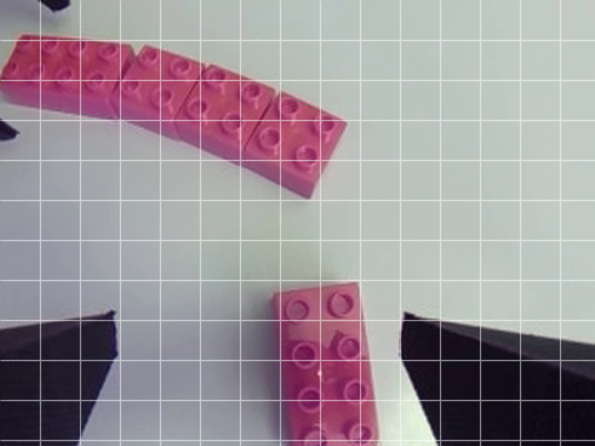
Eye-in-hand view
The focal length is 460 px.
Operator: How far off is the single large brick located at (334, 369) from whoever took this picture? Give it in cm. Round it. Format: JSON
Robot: {"estimate_cm": 16}
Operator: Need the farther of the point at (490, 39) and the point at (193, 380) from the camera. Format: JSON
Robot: {"estimate": "point at (490, 39)"}
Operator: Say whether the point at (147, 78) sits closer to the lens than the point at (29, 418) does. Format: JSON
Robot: {"estimate": false}
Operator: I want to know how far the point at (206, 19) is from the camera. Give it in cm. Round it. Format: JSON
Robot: {"estimate_cm": 21}
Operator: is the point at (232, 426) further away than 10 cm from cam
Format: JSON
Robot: {"estimate": true}
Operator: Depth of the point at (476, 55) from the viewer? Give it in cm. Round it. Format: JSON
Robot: {"estimate_cm": 22}
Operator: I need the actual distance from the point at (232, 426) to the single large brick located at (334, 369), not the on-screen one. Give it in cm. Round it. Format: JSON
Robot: {"estimate_cm": 5}
